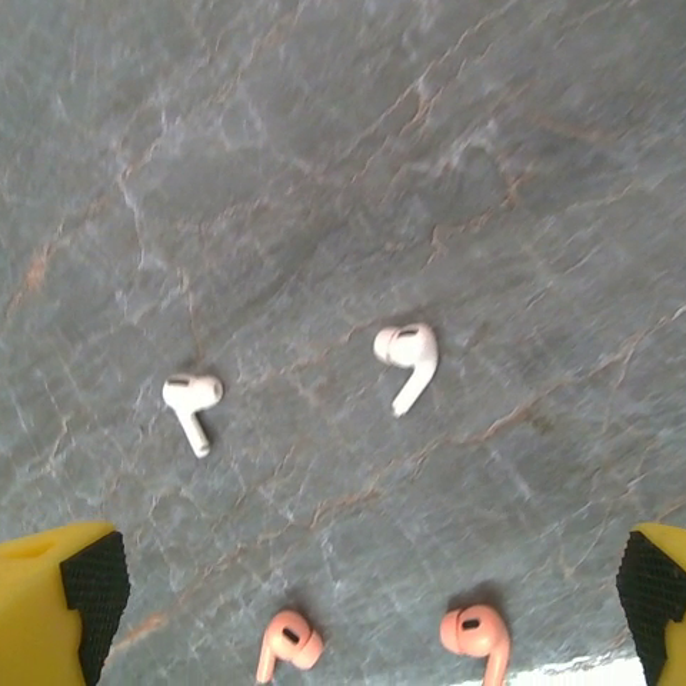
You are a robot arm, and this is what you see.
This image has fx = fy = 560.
### Along the approach direction, how far is the pink earbud seen at (289, 640) past the fingertips, in centimeters? Roughly is fine.
6

### Along the approach direction, how far is the white earbud seen at (193, 400) past the fingertips, in centimeters? Roughly is fine.
12

### I need to center on the pink earbud seen at (289, 640). Shift left or right?
left

